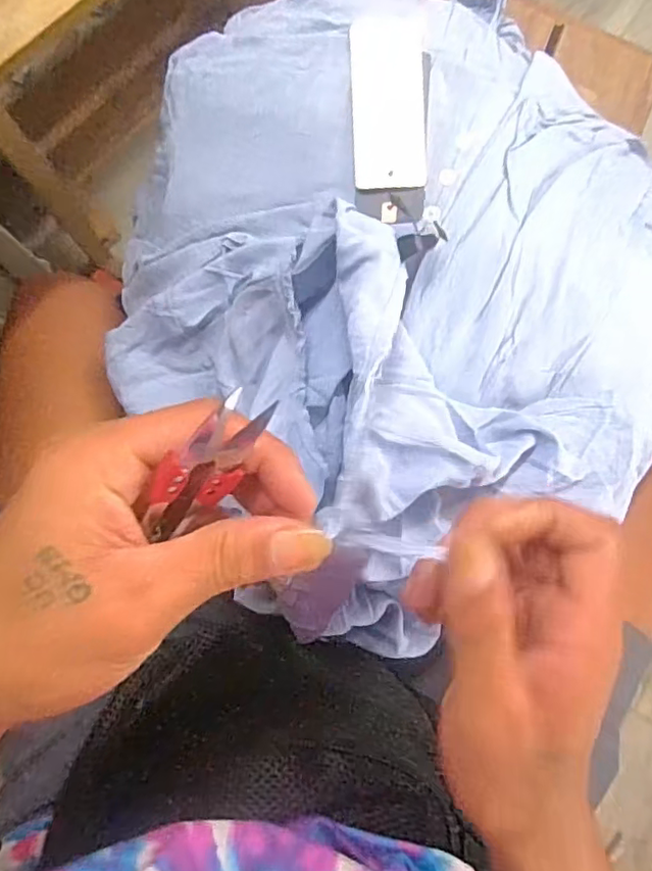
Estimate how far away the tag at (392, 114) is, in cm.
39.7
